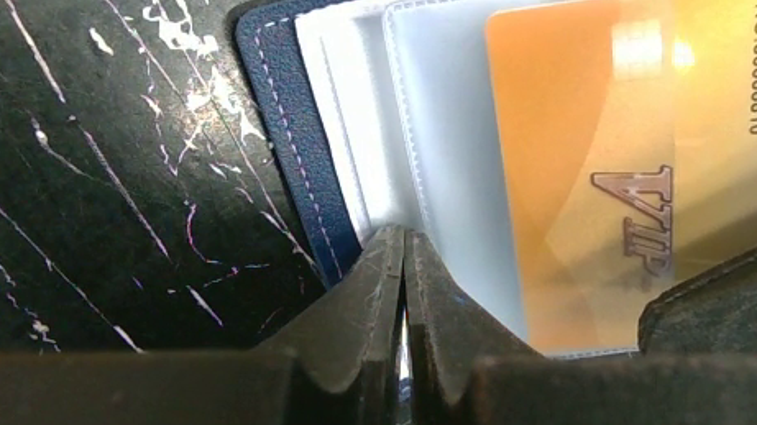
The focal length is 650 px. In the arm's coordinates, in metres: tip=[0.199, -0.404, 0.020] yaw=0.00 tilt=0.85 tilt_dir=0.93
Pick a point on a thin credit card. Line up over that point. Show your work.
Thin credit card: at (646, 102)
Where the gripper would land: (386, 236)
Gap right in the picture ~ 0.022 m
Gap up in the picture ~ 0.037 m
Picture right, in the arm's axes = (cos(yaw), sin(yaw)) = (cos(0.00), sin(0.00)) = (1.000, 0.000)
Picture up, in the arm's axes = (-sin(yaw), cos(yaw)) = (0.000, 1.000)
Move = gap right * picture right + gap up * picture up = 0.022 * (1.000, 0.000) + 0.037 * (0.000, 1.000) = (0.022, 0.037) m
Target = tip + move = (0.199, -0.404) + (0.022, 0.037) = (0.221, -0.367) m
Length of the move = sqrt(0.022**2 + 0.037**2) = 0.043 m
Already lined up (within 0.02 m)? 0.043 >= 0.02, so no
